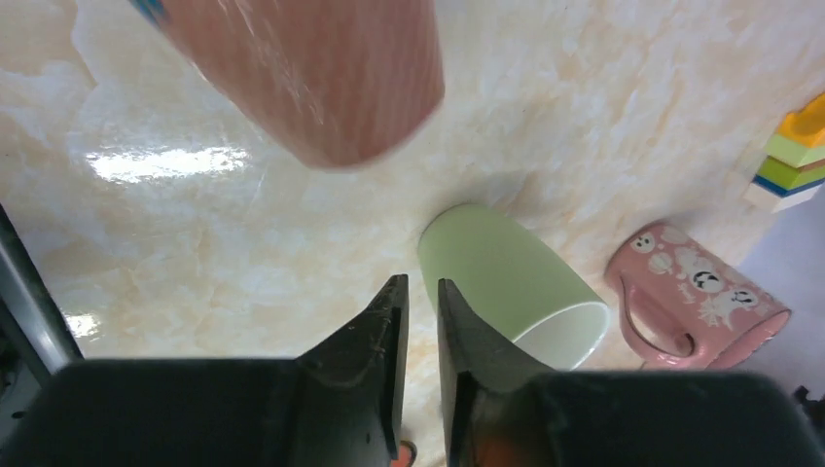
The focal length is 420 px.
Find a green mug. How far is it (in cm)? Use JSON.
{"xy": [525, 292], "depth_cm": 20.2}
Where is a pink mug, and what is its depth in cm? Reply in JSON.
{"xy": [702, 308], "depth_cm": 33.0}
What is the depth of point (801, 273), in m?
0.528
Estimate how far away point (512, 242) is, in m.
0.229
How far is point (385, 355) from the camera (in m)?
0.081
